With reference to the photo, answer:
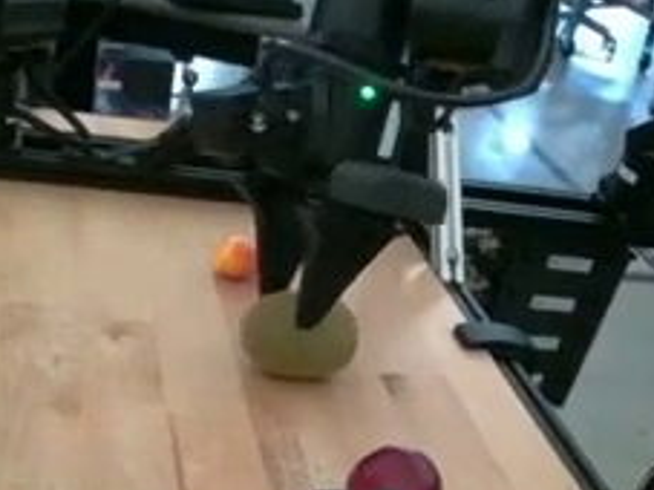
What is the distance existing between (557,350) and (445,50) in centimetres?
49.3

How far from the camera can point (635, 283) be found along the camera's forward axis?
9.873 ft

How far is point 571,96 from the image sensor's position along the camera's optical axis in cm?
488.5

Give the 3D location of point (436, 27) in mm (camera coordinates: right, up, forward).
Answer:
(55, 110, 499)

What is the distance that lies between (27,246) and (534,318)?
0.487m

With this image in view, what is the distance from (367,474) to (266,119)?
7.59 inches

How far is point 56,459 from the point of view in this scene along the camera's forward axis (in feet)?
1.475

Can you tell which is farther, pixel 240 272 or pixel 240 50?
pixel 240 50

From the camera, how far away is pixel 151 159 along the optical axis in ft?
2.521

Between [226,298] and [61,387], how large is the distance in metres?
0.160

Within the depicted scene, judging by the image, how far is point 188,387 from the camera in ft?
1.752

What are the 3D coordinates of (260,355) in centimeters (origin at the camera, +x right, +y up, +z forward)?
(-4.1, -6.8, 56.3)

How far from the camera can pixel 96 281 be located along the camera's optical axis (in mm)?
621

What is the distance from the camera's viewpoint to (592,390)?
2322 mm

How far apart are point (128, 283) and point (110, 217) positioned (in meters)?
0.105

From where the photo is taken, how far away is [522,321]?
901 millimetres

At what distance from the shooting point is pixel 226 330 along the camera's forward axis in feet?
1.979

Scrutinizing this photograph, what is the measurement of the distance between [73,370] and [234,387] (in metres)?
0.094

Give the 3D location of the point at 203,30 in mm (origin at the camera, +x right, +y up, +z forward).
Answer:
(-146, 246, 1114)
